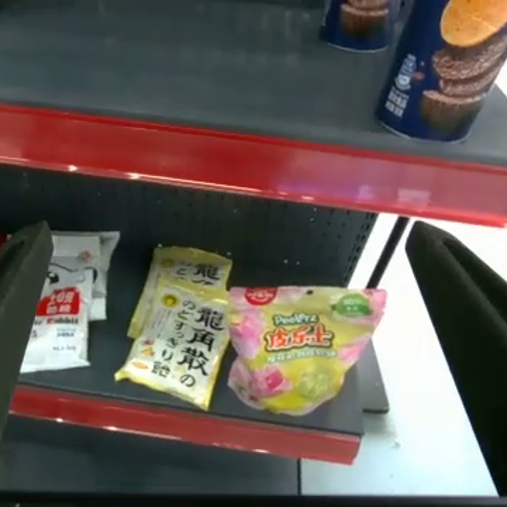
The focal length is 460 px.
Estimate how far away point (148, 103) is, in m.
0.32
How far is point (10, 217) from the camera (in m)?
0.82
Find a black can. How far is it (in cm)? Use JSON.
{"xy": [461, 34], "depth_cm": 26.1}
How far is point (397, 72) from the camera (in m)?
0.30
